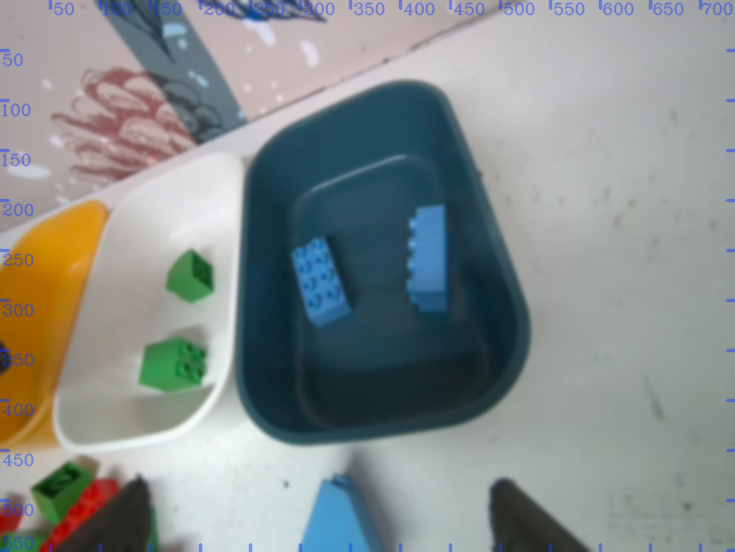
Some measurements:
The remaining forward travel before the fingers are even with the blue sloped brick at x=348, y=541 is 47 mm.
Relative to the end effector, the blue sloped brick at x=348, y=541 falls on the right.
